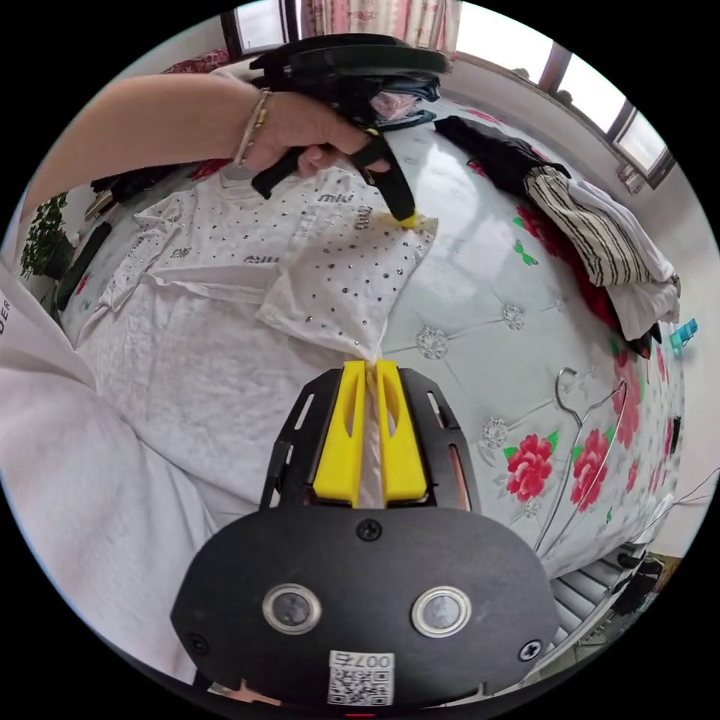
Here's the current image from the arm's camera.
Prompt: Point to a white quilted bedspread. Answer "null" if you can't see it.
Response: column 480, row 247

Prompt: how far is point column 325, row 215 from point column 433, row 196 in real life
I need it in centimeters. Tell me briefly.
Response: That's roughly 17.3 centimeters.

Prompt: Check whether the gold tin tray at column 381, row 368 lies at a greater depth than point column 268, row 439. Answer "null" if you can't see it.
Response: null

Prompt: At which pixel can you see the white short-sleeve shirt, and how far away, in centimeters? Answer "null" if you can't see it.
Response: column 217, row 329, 19.9 centimeters

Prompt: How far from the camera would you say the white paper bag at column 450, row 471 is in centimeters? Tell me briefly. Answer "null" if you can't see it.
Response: null

